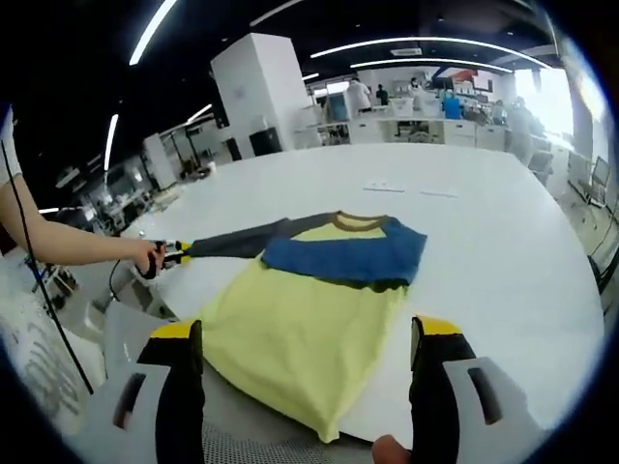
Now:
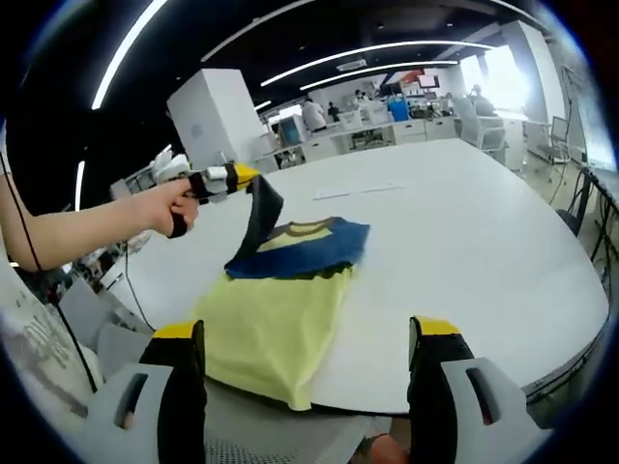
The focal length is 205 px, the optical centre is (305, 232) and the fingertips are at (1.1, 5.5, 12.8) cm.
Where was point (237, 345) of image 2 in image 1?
[265, 353]
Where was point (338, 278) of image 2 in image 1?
[391, 296]
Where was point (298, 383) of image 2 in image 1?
[334, 415]
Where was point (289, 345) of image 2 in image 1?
[327, 366]
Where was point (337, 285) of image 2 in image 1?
[388, 305]
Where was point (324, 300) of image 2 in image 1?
[372, 318]
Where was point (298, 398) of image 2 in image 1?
[331, 432]
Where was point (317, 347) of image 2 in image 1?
[360, 375]
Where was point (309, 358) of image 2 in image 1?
[350, 386]
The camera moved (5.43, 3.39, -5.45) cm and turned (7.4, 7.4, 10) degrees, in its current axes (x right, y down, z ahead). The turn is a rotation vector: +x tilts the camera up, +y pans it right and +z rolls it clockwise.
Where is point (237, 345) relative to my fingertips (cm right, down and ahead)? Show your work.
Match in image 1: (265, 353)
Lens distortion: noticeable, but triangulation still works here
With the camera's turn undone = (265, 353) rotated by (-7.4, -7.4, -10) degrees = (259, 405)
Shift in y = 405 - 345 = 60 px
Pixels from centre = 405 - 232 = 173 px
Depth = (focal length * move down - pixels from centre * move ahead) / shift = (205 * 3.39 - 173 * (-5.45)) / 60 = (694.95 - (-942.85)) / 60 = 1637.8 / 60 = 27.3 cm
Right of the camera: about -10.6 cm
Down from the camera: about 17.6 cm
Offset = (right, down, depth) - fingertips = (-10.6, 17.6, 27.3) - (1.1, 5.5, 12.8) = (-11.7, 12.1, 14.5) cm
Between the fingers? no
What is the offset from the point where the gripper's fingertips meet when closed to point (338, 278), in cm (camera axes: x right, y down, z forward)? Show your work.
Match in image 1: (391, 296)
Lens distortion: too large to triangulate
Estimated depth: about 33.4 cm
Right of the camera: about 5.6 cm
Down from the camera: about 7.7 cm
Offset = (right, down, depth) - fingertips = (5.6, 7.7, 33.4) - (1.1, 5.5, 12.8) = (4.5, 2.2, 20.6) cm
Between the fingers? no
